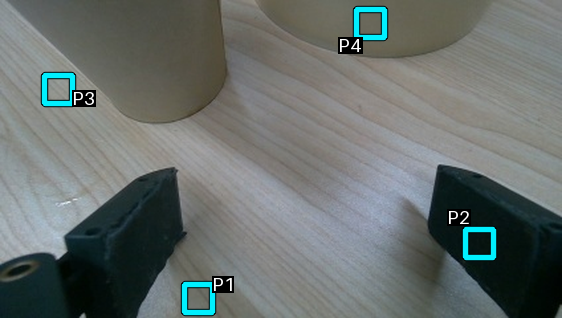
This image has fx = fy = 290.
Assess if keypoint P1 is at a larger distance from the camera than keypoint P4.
nope
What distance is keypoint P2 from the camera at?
~70 mm
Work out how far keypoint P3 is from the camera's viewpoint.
~128 mm
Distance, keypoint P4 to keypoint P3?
~140 mm
